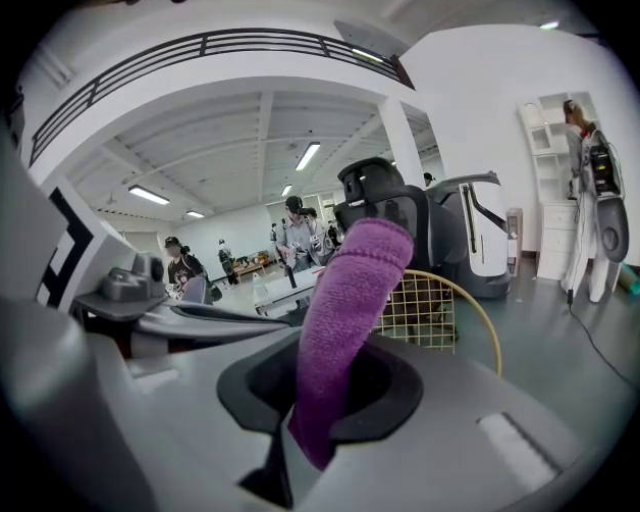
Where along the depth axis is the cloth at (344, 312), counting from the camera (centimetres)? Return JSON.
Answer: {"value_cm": 6.9}
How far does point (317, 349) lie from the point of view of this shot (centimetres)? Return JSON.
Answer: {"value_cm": 7.0}
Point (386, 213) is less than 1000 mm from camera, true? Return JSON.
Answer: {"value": true}
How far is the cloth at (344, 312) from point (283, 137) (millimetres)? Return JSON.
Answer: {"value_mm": 3185}
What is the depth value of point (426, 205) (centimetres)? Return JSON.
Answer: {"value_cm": 44.3}
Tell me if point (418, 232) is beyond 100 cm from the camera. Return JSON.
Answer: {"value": false}
